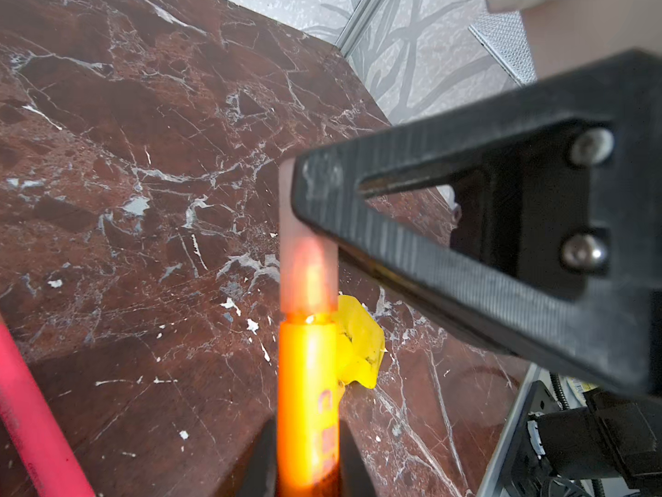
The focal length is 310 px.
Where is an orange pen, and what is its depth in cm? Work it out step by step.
Pixel: (307, 436)
Edges: (279, 349), (335, 349)
Size in pixels = 335 − 279 = 56 px
True size ≈ 1.3 cm
Distance from the camera = focal length × true size / size in pixels = 310 × 1.3 / 56 = 7.2 cm
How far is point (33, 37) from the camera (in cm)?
26.3
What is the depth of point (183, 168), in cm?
28.4
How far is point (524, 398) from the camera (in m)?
0.412
